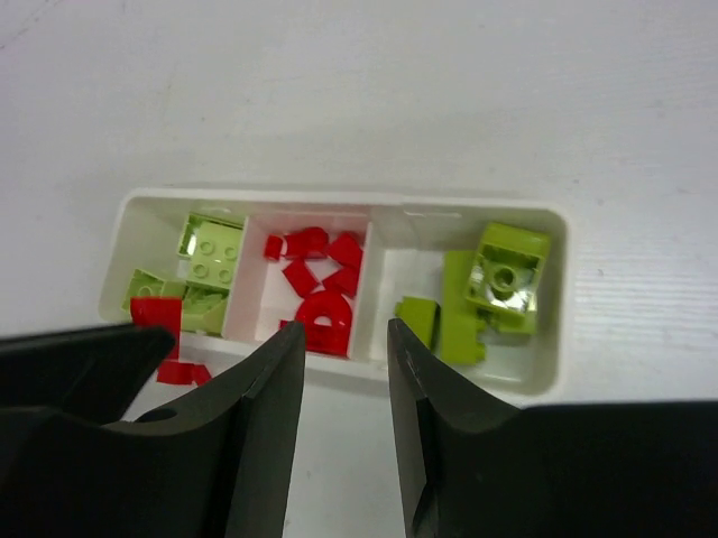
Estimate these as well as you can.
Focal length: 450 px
| camera-to-tray at 449,202 distance | 23 cm |
| L/R of the tray at 449,202 w.r.t. gripper | Right |
